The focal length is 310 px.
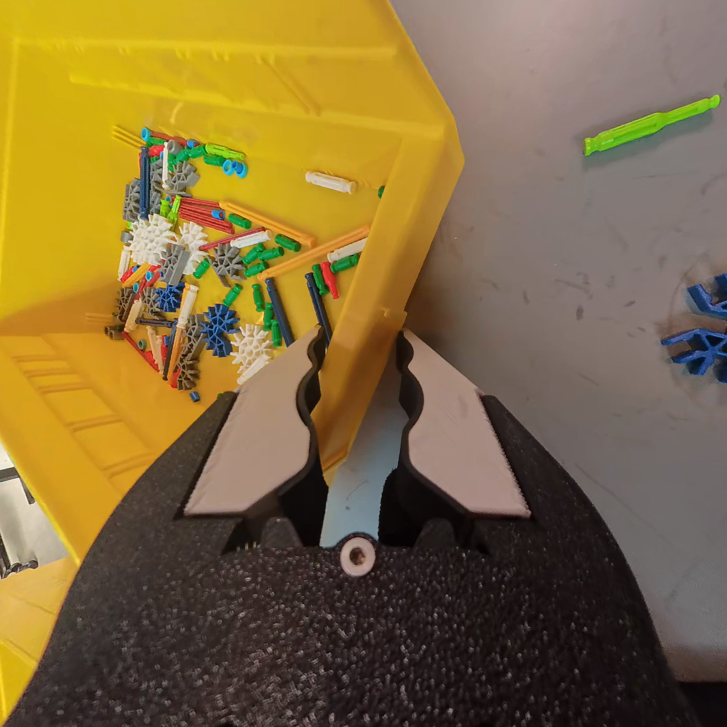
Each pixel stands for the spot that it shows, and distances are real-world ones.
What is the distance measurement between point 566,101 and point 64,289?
35.9 cm

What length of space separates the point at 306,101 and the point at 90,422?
0.223 metres

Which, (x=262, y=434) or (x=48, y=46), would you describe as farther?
(x=48, y=46)

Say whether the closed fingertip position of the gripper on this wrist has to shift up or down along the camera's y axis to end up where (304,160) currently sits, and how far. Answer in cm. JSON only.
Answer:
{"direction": "up", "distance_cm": 9.5}

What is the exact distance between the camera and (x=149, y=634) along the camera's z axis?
43 mm

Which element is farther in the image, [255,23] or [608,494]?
[608,494]

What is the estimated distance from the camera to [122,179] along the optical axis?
0.252m

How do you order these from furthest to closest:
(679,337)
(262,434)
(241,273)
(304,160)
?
(241,273), (304,160), (679,337), (262,434)

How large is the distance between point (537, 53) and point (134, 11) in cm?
15.9

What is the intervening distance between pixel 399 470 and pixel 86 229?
12.60 inches

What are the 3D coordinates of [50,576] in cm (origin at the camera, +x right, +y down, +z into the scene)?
(-28.0, 19.0, 27.3)

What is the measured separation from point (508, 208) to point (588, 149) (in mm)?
32

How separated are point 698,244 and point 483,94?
10.8 centimetres

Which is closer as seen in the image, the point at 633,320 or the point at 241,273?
the point at 633,320

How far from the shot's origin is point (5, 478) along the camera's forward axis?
2.211 metres

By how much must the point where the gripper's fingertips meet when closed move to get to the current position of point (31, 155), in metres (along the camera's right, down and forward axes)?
(-0.229, -0.129, 0.057)

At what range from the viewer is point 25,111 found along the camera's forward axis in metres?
0.199

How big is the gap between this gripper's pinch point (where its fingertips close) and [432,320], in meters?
0.036

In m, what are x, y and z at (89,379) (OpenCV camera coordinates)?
(-0.209, 0.013, 0.232)

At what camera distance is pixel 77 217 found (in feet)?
0.792

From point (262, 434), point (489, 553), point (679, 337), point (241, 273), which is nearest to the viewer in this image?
point (489, 553)

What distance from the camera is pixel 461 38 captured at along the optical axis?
142 mm

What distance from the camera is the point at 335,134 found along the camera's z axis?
128 mm

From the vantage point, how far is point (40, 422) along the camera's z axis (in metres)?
0.185

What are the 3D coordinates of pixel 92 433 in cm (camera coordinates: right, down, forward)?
(-16.9, 4.4, 19.0)

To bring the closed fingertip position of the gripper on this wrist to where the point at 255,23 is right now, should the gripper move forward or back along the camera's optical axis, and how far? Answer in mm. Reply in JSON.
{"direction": "back", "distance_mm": 62}

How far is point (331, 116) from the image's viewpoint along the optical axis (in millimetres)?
117
